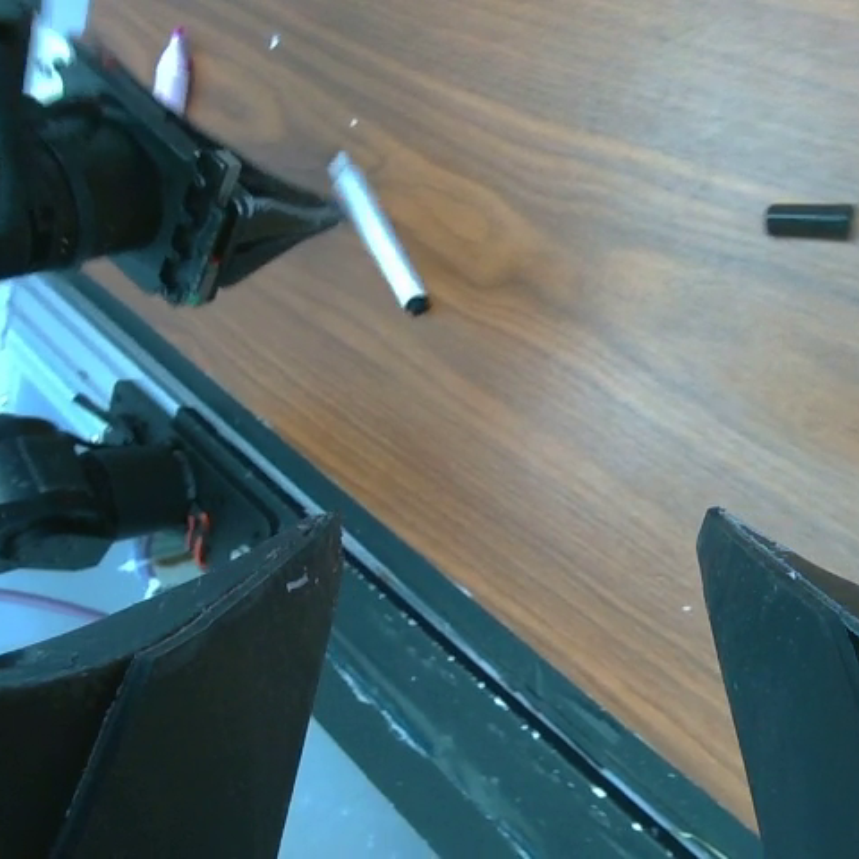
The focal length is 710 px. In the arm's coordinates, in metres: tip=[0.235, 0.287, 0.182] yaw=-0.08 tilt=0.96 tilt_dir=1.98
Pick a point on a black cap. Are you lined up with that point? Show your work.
Black cap: pixel (829, 222)
Going straight down, the gripper lands at: (749, 461)
Offset right in the picture ~ 0.031 m
Offset up in the picture ~ 0.091 m
Picture right, in the arm's axes = (cos(yaw), sin(yaw)) = (cos(-0.08), sin(-0.08)) = (0.997, -0.080)
Picture up, in the arm's axes = (-sin(yaw), cos(yaw)) = (0.080, 0.997)
Move = offset right * picture right + offset up * picture up = 0.031 * (0.997, -0.080) + 0.091 * (0.080, 0.997) = (0.038, 0.088) m
New position = tip + move = (0.235, 0.287) + (0.038, 0.088) = (0.273, 0.375) m
Length of the move = sqrt(0.038**2 + 0.088**2) = 0.096 m
Lined up (within 0.02 m)? 0.096 >= 0.02, so no
